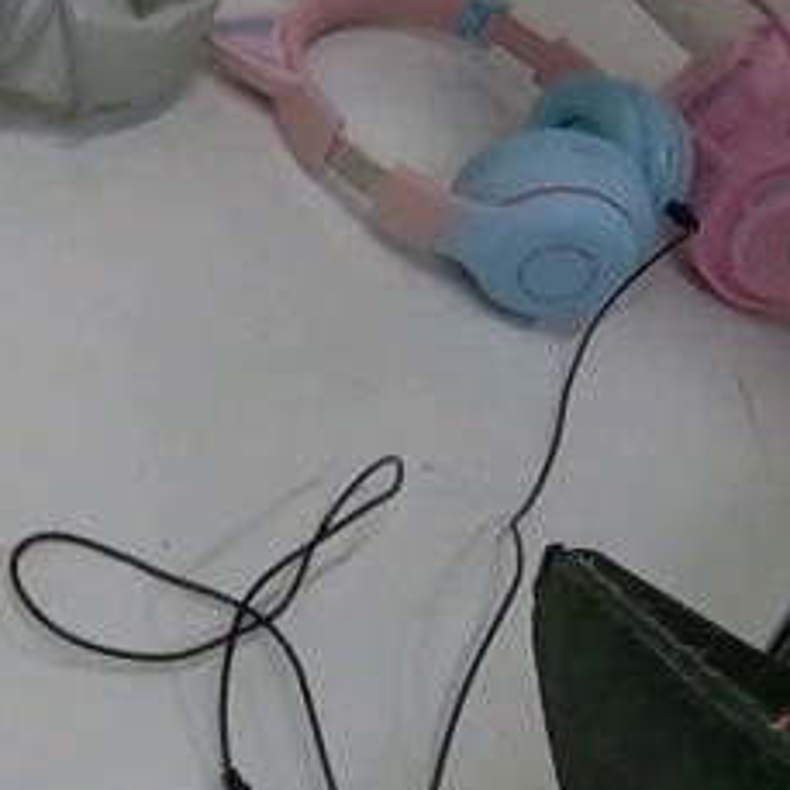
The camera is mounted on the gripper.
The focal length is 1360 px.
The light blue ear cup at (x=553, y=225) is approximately 80 mm in width.
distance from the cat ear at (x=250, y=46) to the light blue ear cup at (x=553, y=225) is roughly 165 mm
